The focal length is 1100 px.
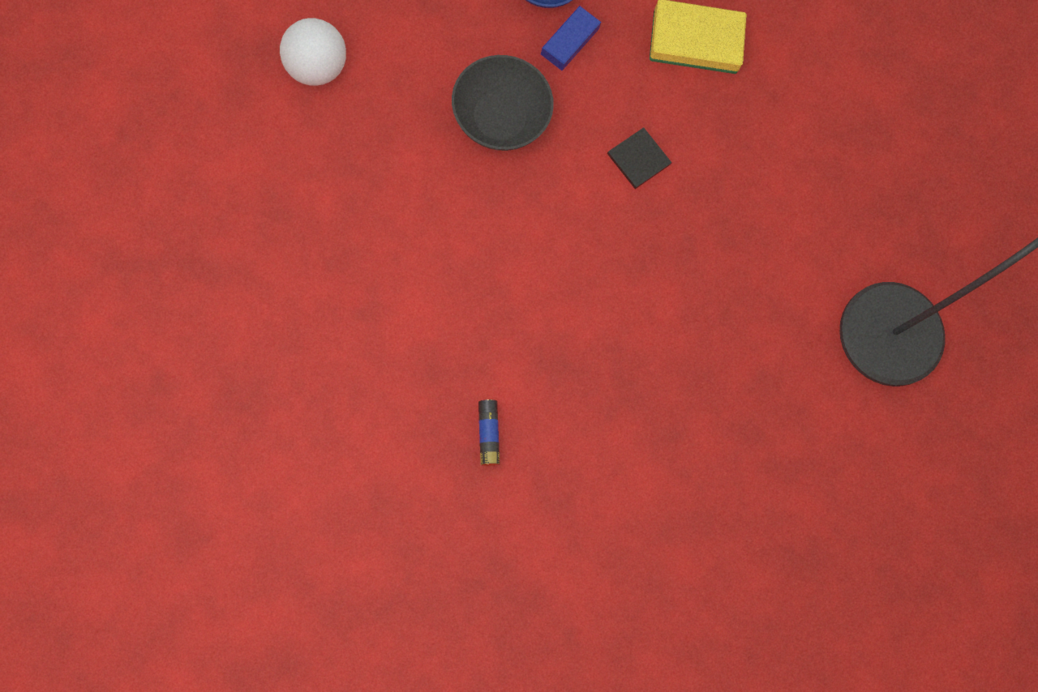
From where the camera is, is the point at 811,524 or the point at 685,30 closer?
the point at 811,524

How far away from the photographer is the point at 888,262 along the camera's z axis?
130.1 cm

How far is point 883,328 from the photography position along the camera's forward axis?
126.2 centimetres

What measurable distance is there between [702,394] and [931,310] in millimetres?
260

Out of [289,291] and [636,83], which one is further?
[636,83]

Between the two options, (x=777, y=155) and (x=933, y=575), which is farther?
(x=777, y=155)

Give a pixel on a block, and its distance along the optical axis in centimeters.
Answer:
(570,38), 130.6 centimeters

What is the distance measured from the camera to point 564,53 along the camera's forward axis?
130.1cm

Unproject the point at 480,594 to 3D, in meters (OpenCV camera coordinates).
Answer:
(-0.041, 0.265, 1.170)

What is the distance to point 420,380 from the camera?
1.216m

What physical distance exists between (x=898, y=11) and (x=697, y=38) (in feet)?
0.903

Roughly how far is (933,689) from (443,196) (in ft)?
2.524

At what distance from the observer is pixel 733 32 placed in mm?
1322

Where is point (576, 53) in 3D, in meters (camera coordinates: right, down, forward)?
(0.069, -0.351, 1.317)

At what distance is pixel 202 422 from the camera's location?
1.184 metres

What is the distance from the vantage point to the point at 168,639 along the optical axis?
1.131 metres

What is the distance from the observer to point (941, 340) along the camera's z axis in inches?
49.81

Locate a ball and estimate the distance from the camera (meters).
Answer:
(312, 52), 1.217 meters

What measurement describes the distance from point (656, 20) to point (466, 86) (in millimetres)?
246
